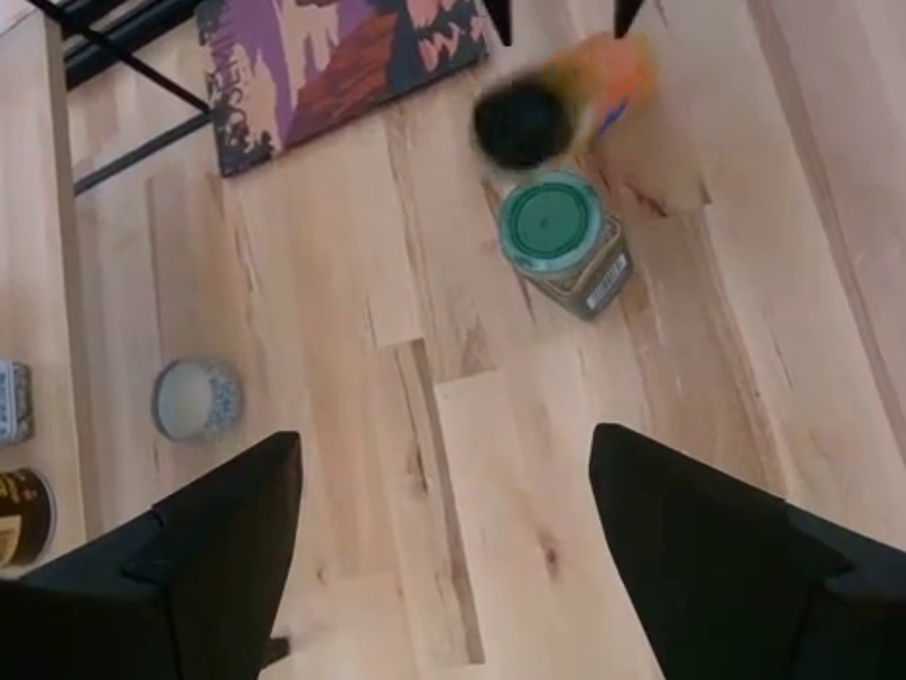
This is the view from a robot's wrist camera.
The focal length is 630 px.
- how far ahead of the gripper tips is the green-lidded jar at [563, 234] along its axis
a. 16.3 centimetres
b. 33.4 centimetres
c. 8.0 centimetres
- a. 16.3 centimetres
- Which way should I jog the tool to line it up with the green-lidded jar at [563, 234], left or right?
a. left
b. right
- b. right
